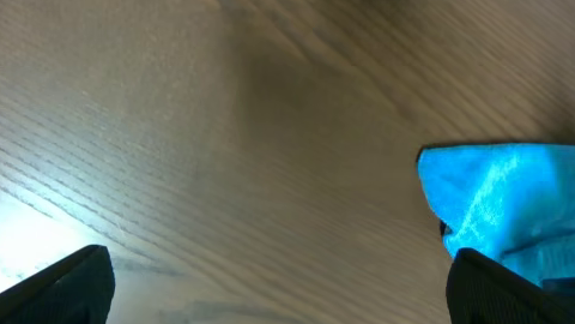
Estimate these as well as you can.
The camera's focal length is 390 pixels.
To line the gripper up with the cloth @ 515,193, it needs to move 21.2 centimetres to the right.
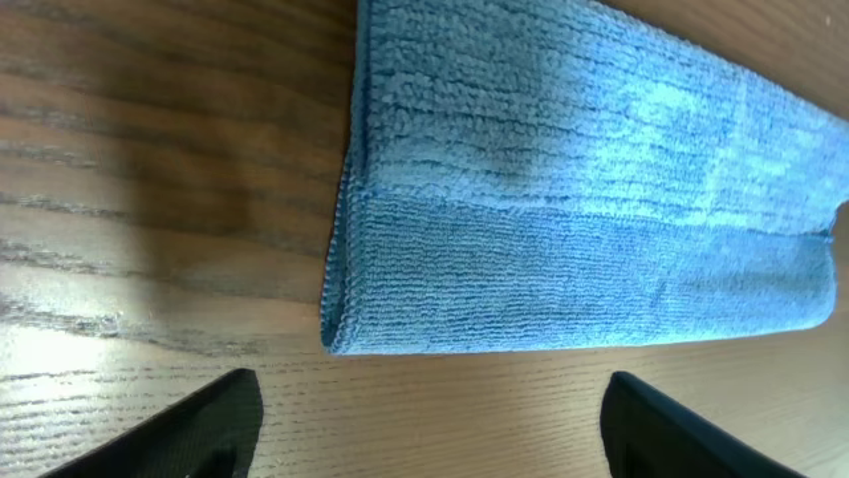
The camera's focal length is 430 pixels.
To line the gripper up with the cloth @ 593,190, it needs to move 6.5 centimetres to the right.
